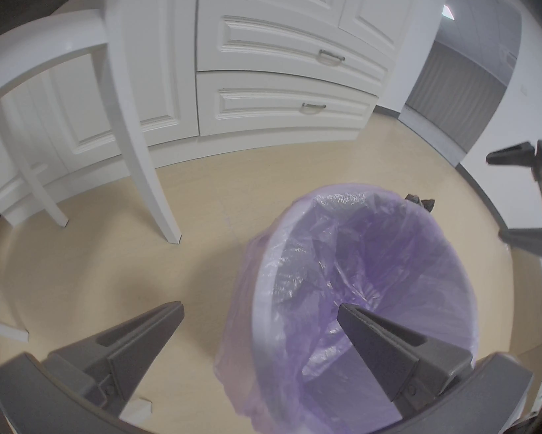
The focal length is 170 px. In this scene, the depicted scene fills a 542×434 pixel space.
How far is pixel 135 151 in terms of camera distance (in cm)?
15.8

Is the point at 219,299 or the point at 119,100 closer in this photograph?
the point at 119,100

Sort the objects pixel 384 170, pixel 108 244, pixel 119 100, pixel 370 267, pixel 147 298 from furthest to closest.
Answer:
pixel 384 170 > pixel 108 244 > pixel 147 298 > pixel 370 267 > pixel 119 100

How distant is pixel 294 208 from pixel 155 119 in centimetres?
44.8

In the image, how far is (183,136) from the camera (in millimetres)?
421

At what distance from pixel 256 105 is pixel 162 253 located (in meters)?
0.472

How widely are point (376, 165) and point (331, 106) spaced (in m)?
0.353

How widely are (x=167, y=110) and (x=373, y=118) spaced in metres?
1.697

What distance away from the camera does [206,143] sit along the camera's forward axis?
48.8cm

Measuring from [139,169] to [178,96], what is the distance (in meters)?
0.286

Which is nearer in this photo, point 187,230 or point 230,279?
point 230,279

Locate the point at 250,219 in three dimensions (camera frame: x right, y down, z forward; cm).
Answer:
(-5.0, 0.6, 40.9)

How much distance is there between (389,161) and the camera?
0.808 m

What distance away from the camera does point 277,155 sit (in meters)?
0.597

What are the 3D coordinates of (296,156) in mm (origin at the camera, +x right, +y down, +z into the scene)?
(95, -223, 616)

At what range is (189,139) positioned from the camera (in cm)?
44.6

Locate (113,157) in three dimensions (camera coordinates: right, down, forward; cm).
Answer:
(-43.1, -17.1, 34.7)

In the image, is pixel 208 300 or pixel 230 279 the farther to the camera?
pixel 230 279

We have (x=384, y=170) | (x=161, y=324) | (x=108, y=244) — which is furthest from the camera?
(x=384, y=170)

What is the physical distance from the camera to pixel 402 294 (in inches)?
6.23

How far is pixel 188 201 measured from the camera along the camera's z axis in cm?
40.7

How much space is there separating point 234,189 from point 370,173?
56.9 cm

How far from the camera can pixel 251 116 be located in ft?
1.580
